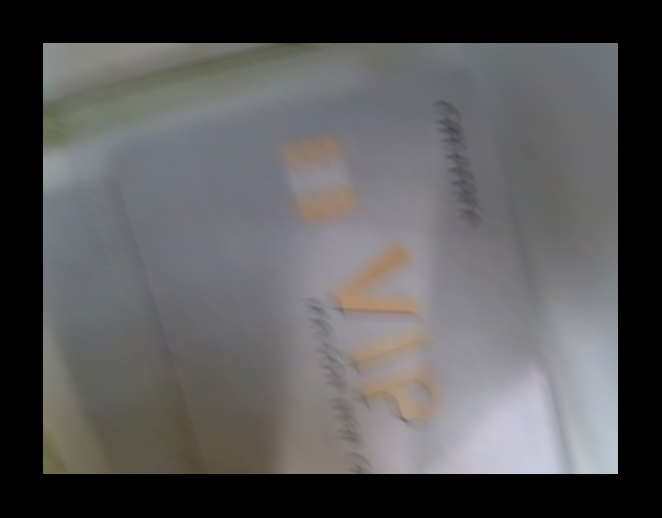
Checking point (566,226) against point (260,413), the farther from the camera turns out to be point (566,226).
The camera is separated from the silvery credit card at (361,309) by 9.7cm.
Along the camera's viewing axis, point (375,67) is 10.3cm out.
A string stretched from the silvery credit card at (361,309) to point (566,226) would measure 4.3cm.
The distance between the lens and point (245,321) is 9.3cm.
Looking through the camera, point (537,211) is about 11.3cm away.
